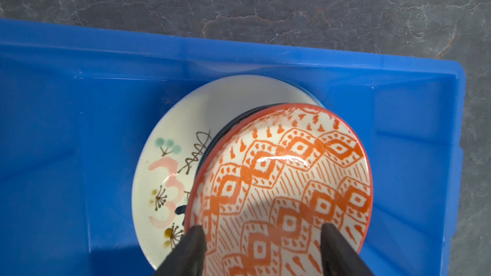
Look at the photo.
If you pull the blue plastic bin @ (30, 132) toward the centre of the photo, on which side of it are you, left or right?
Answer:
right
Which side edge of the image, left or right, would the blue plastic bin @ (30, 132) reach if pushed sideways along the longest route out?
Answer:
right
